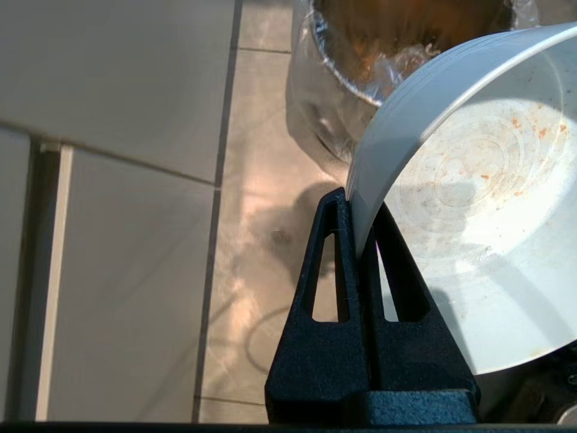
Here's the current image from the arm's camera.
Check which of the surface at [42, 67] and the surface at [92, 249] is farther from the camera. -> surface at [92, 249]
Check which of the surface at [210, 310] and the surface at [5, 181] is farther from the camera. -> surface at [210, 310]
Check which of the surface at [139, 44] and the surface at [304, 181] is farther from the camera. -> surface at [304, 181]
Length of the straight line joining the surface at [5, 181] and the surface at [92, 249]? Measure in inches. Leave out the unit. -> 3.6
